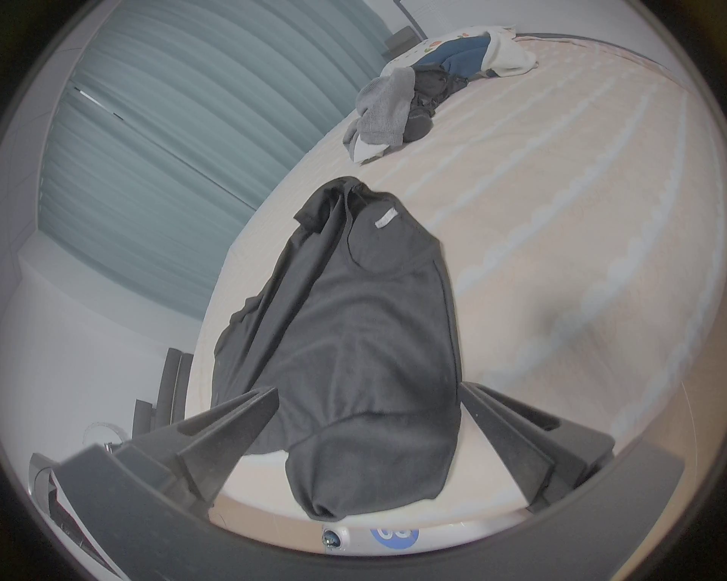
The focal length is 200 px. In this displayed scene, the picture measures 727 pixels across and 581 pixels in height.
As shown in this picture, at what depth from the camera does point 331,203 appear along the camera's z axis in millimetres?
279

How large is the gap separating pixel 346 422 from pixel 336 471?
5.0cm

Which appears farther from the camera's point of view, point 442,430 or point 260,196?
point 260,196

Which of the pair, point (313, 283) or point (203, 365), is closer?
point (313, 283)

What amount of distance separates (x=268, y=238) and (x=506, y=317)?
0.63 m

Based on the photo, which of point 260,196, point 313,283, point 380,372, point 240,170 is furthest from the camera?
point 260,196

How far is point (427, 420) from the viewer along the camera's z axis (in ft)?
0.38

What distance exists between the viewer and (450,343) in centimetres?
13.0

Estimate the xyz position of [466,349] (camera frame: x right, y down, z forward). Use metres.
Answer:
(0.073, 0.042, 0.125)

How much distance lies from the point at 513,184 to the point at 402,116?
23.8cm

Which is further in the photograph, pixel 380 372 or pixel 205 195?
pixel 205 195

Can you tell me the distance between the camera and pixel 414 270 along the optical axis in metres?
0.18

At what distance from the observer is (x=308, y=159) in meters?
0.87

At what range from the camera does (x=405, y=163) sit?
0.27m

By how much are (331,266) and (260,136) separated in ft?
4.78

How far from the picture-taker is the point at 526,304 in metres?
0.11

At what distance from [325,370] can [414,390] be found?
0.324 feet

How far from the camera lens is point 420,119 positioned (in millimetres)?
265

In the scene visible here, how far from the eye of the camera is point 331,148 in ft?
2.11

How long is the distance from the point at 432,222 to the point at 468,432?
0.19m

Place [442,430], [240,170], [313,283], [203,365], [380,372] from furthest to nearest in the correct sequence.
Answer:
[240,170]
[203,365]
[313,283]
[380,372]
[442,430]

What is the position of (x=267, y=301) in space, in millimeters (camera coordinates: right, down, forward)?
(-177, 20, 344)

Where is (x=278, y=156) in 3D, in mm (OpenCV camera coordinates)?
(-606, -970, 1182)
